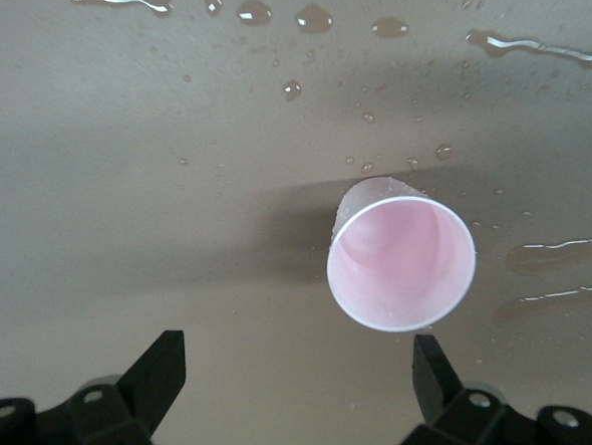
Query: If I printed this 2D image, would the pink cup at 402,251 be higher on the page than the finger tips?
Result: Yes
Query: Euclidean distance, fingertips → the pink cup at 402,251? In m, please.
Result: Around 0.131 meters
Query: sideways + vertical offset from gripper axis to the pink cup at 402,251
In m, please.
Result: Right by 0.065 meters and up by 0.022 meters
